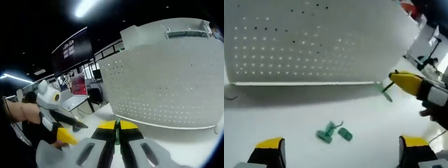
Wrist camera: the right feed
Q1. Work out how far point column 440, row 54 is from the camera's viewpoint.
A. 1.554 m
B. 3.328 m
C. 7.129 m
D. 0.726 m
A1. B

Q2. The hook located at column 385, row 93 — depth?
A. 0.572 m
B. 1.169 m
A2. A

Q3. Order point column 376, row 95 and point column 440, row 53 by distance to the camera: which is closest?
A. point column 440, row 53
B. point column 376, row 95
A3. B

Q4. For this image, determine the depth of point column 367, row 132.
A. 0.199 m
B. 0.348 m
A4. B

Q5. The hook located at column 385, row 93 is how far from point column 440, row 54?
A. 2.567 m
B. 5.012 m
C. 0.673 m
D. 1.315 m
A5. B

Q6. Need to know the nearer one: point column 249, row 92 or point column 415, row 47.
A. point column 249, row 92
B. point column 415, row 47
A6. A

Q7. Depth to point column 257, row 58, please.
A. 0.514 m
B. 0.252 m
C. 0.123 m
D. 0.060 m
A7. B

